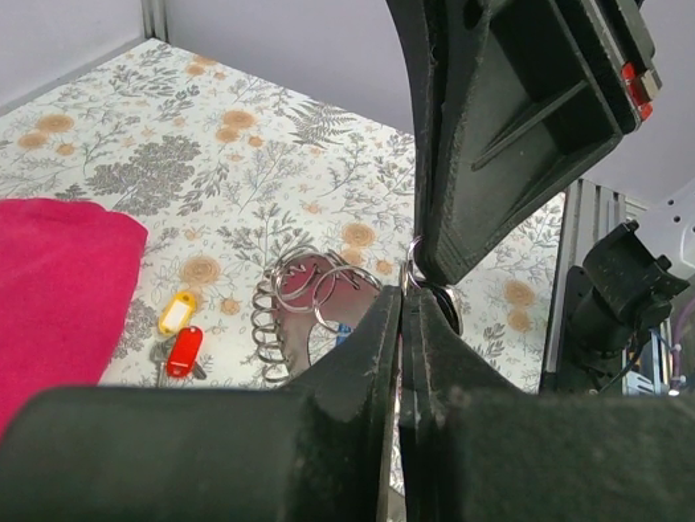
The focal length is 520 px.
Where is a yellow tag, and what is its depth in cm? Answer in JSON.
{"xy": [178, 310], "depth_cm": 48.3}
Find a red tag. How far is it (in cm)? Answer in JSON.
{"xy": [185, 350], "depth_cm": 45.4}
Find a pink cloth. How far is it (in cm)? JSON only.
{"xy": [45, 294], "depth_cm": 44.4}
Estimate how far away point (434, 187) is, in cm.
15.9
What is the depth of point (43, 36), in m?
0.674
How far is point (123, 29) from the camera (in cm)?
80.6
